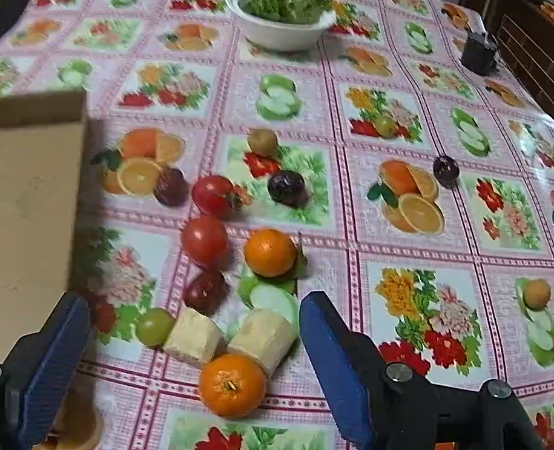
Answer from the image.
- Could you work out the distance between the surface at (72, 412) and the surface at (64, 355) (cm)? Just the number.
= 14
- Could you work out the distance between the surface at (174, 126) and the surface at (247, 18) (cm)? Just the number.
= 18
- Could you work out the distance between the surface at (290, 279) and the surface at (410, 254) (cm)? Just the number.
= 11
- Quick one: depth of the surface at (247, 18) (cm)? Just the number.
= 40
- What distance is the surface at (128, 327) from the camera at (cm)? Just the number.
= 22
